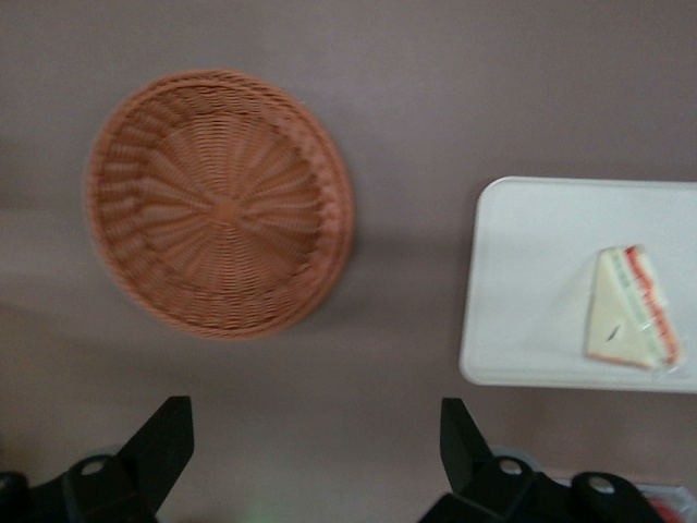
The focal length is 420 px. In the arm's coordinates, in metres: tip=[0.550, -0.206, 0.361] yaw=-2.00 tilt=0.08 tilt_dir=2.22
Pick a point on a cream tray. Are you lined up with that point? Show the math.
Cream tray: at (523, 283)
Spot straight below the gripper: (348, 250)
Offset right in the image ≈ 0.213 m
Offset up in the image ≈ -0.053 m
Image right, in the arm's axes = (cos(yaw), sin(yaw)) = (cos(-2.00), sin(-2.00)) = (-0.416, -0.909)
Image up, in the arm's axes = (-sin(yaw), cos(yaw)) = (0.909, -0.416)
Move = offset right × image right + offset up × image up = 0.213 × (-0.416, -0.909) + (-0.053) × (0.909, -0.416) = (-0.137, -0.172) m
Target = tip + move = (0.550, -0.206) + (-0.137, -0.172) = (0.413, -0.378) m
Distance to move = √((-0.137)² + (-0.172)²) = 0.220 m
Lined up (within 0.02 m)? 0.220 ≥ 0.02, so no
